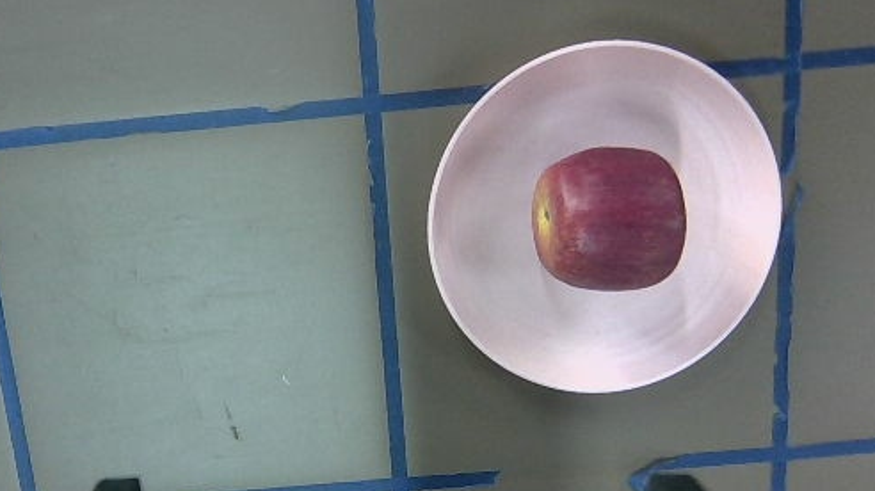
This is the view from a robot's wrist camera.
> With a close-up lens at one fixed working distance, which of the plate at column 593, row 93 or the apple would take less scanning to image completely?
The apple.
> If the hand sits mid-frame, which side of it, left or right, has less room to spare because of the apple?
Right.
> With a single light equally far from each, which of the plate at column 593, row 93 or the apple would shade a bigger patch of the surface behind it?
The plate.
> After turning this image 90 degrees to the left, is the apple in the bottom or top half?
Top.
